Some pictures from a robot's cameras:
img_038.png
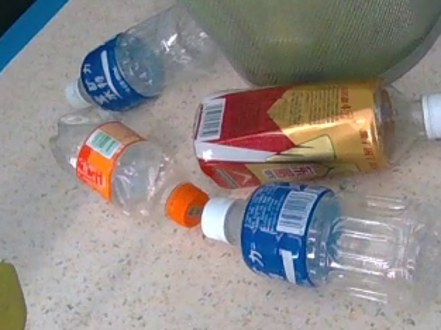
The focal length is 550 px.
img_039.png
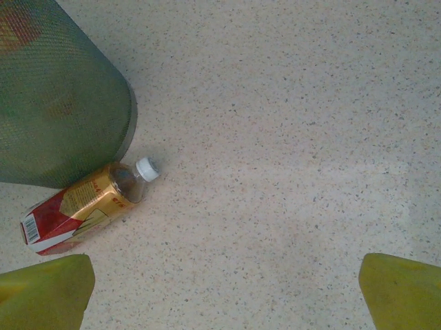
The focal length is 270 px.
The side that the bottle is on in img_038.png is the right.
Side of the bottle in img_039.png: left.
